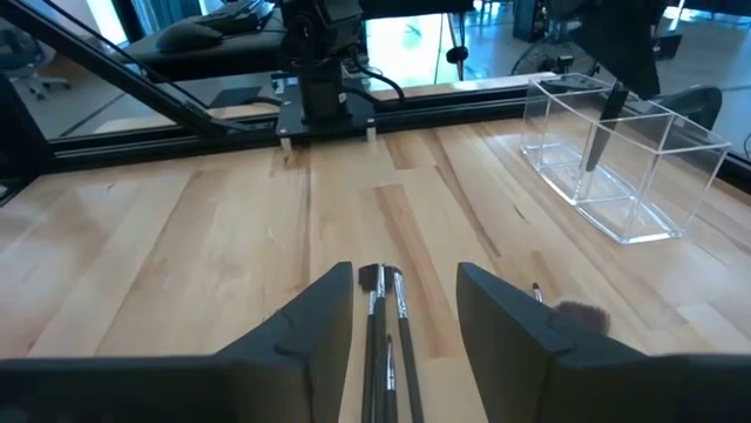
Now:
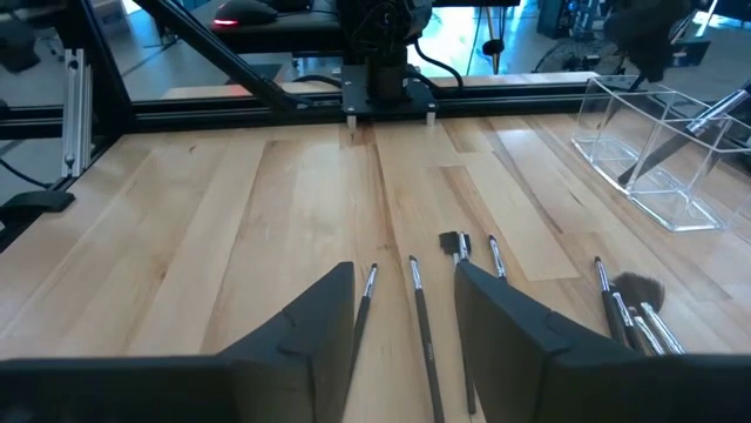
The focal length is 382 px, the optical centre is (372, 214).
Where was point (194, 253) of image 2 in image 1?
[77, 311]
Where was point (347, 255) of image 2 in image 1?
[252, 300]
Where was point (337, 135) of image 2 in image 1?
[270, 160]
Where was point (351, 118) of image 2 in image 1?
[284, 140]
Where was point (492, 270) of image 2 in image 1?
[414, 309]
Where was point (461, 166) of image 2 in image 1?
[398, 184]
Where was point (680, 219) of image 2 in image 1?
[631, 229]
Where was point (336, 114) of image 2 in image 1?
[270, 137]
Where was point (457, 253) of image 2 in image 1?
[373, 290]
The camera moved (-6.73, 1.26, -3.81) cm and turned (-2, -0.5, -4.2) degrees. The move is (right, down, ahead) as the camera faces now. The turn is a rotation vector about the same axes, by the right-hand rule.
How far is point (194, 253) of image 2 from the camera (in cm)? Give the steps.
Same point in image 1: (77, 311)
Lens distortion: small
Without the rotation = (77, 311) rotated by (2, 0.5, 4.2) degrees = (79, 275)
Shift in x = 79 - 194 = -115 px
Pixels from centre = 79 - 372 = -293 px
Depth = (focal length × move right - pixels from centre × move ahead) / shift = (382 × (-6.73) - (-293) × (-3.81)) / (-115) = (-2570.86 - 1116.33) / (-115) = -3687.19 / (-115) = 32.1 cm
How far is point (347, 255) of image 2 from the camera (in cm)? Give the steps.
Same point in image 1: (252, 300)
Lens distortion: small
Without the rotation = (252, 300) rotated by (2, 0.5, 4.2) degrees = (251, 277)
Shift in x = 251 - 347 = -96 px
Pixels from centre = 251 - 372 = -121 px
Depth = (focal length × move right - pixels from centre × move ahead) / shift = (382 × (-6.73) - (-121) × (-3.81)) / (-96) = (-2570.86 - 461.01) / (-96) = -3031.87 / (-96) = 31.6 cm
